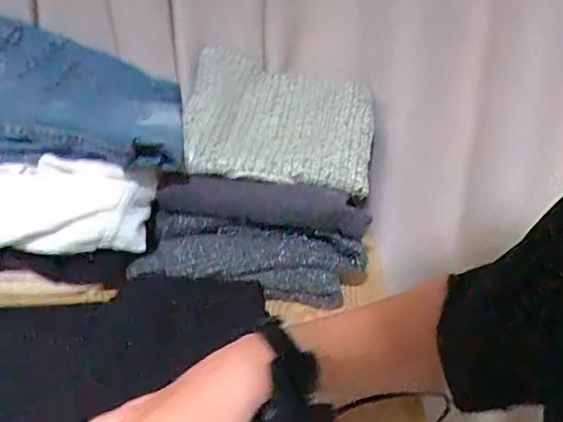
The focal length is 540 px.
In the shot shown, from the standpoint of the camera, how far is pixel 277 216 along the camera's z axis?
59.1 cm

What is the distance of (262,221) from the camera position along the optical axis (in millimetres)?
587

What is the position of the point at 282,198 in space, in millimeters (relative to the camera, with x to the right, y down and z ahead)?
(1, -14, 594)

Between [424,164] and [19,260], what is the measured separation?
490 mm

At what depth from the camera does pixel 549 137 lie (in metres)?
0.69

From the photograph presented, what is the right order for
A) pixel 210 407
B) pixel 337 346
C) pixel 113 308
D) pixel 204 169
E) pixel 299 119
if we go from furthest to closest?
pixel 299 119 > pixel 204 169 > pixel 113 308 > pixel 337 346 > pixel 210 407

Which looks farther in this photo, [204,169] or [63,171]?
[204,169]

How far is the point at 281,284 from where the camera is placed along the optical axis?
0.58 metres

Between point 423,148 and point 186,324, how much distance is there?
0.37 meters

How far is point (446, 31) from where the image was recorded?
649 mm

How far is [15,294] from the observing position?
1.917 ft

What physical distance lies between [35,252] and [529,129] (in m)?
0.60

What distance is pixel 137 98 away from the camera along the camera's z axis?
0.75 m

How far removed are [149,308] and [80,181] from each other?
15.5 cm

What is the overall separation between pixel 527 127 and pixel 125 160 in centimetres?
49.2

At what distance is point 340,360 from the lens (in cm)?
41.0

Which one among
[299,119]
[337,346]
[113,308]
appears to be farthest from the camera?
[299,119]

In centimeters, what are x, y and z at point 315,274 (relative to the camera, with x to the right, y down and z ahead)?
(3.7, 6.9, 58.9)

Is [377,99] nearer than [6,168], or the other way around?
[6,168]

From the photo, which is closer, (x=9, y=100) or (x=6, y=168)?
(x=6, y=168)

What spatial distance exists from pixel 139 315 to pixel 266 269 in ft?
0.46

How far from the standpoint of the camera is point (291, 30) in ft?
2.38

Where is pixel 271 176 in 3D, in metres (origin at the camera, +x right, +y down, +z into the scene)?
(-0.011, -0.038, 0.601)
